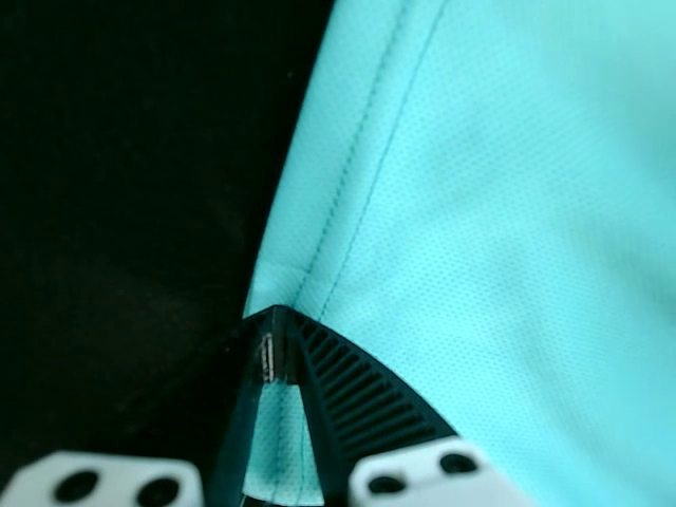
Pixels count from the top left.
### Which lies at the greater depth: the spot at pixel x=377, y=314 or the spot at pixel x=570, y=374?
the spot at pixel x=570, y=374

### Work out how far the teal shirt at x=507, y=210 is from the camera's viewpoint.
133 mm

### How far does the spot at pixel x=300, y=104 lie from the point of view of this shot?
112 mm

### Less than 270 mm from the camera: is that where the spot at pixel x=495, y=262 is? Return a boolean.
true

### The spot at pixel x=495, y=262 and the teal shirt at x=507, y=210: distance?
15 mm

